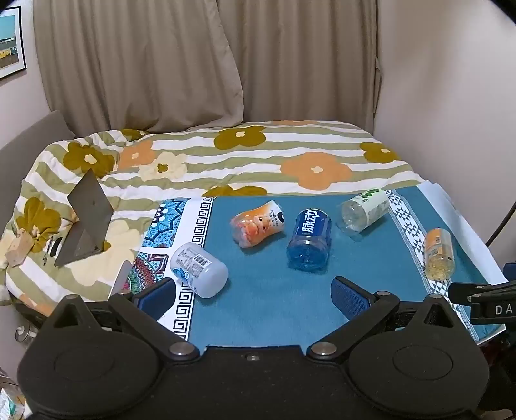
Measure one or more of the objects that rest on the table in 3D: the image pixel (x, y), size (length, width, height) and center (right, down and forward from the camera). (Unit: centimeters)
- white plastic bottle: [205, 275]; [7.6, 5.5, 6.0]; [-8.8, 9.7, 34.6] cm
- blue plastic bottle: [308, 249]; [8.6, 6.2, 6.2]; [8.6, 5.3, 38.4] cm

